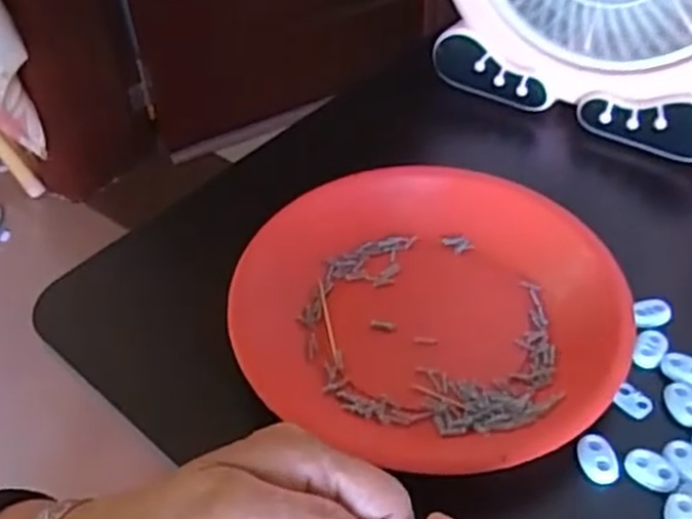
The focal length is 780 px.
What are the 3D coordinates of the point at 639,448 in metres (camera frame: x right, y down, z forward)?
(0.132, 0.085, 0.355)

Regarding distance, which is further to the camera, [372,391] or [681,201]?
[681,201]

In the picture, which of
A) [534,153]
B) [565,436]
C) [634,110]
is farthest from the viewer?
[534,153]

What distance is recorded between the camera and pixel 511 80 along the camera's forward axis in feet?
1.744

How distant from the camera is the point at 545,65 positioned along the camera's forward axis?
52.8 cm

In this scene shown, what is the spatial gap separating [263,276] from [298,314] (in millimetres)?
28

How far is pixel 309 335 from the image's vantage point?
41.0 cm

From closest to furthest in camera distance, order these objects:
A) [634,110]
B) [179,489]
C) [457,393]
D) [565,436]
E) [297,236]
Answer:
[179,489] < [565,436] < [457,393] < [297,236] < [634,110]

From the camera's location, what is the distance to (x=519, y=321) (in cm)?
41.1

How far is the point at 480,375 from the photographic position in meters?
0.389

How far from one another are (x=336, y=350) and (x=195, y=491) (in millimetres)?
173

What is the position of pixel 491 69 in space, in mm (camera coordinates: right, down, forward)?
(100, -131, 535)

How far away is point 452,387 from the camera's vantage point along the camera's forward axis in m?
0.382

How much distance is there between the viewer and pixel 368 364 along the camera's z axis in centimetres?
39.4

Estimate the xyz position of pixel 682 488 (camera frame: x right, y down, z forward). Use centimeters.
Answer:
(14.6, 9.9, 34.1)

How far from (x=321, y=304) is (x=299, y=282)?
1.7 cm

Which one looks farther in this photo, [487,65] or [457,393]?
[487,65]

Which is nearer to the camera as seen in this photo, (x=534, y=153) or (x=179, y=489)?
(x=179, y=489)

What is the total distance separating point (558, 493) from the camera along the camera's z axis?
0.357m

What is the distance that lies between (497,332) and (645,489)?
10.3cm

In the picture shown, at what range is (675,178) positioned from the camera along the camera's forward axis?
19.70 inches

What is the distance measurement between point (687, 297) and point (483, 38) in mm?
221

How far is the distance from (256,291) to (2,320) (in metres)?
1.298
